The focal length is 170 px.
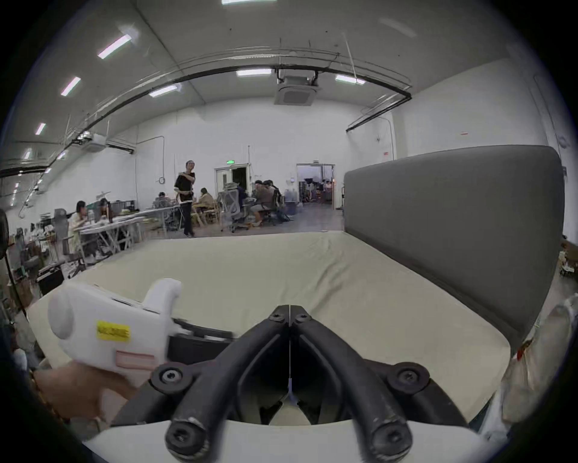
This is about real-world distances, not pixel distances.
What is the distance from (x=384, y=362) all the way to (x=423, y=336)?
13.9cm

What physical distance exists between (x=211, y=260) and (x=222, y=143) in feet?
23.31

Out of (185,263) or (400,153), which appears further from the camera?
(400,153)

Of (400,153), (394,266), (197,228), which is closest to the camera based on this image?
(394,266)

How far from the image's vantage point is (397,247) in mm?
758

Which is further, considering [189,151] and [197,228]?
[189,151]

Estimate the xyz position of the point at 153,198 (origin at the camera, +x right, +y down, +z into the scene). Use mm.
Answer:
(-6311, -1552, 6295)

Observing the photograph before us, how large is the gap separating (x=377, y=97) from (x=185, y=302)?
8885 millimetres

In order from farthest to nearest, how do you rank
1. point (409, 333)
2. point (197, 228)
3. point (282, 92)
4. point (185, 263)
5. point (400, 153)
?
point (400, 153) → point (197, 228) → point (282, 92) → point (185, 263) → point (409, 333)

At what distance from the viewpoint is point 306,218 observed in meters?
5.63

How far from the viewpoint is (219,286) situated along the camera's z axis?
0.62 meters

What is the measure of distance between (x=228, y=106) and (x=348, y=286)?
8.30m

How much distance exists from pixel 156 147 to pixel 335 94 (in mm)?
8464

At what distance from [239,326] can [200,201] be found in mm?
5741

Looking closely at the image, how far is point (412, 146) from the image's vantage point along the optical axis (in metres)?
5.36

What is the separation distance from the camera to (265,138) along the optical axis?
6535mm

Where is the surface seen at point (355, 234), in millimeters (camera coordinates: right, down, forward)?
(508, 18, 1244)

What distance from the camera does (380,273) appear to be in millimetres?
655

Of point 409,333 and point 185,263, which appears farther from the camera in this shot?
point 185,263

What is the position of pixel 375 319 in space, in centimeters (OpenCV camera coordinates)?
(24.1, 24.5, 39.6)

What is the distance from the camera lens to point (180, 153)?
6092mm

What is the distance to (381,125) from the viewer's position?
6414 mm

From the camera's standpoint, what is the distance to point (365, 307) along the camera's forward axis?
456 millimetres
